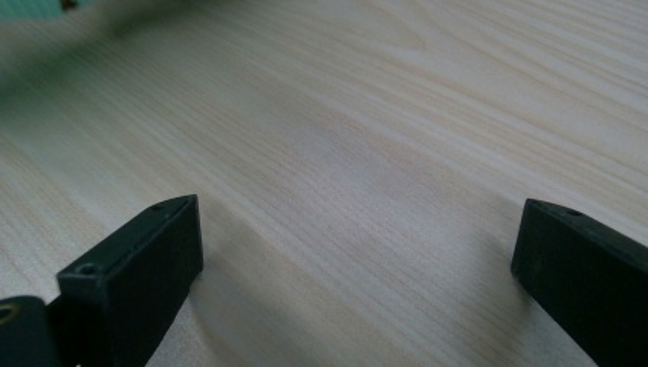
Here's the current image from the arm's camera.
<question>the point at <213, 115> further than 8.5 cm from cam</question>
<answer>yep</answer>
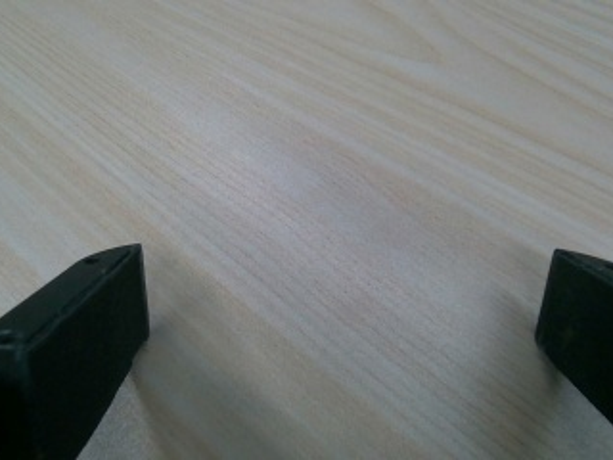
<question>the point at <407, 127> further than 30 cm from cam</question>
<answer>nope</answer>
